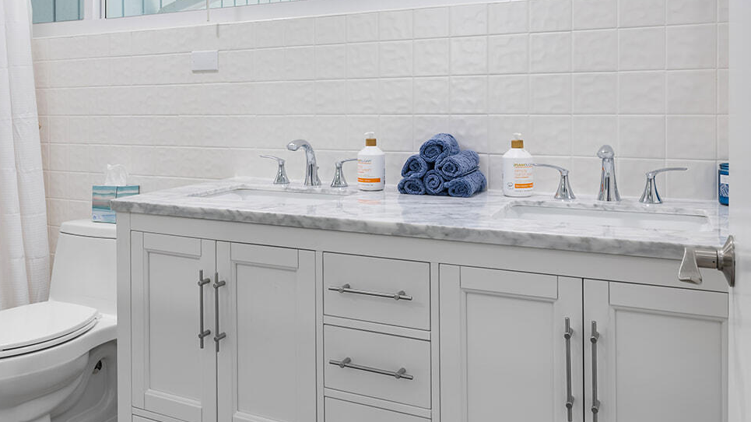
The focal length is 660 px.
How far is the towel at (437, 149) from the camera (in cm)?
183.7
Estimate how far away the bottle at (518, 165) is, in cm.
176.2
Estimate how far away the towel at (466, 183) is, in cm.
180.2
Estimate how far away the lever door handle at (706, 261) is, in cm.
86.1
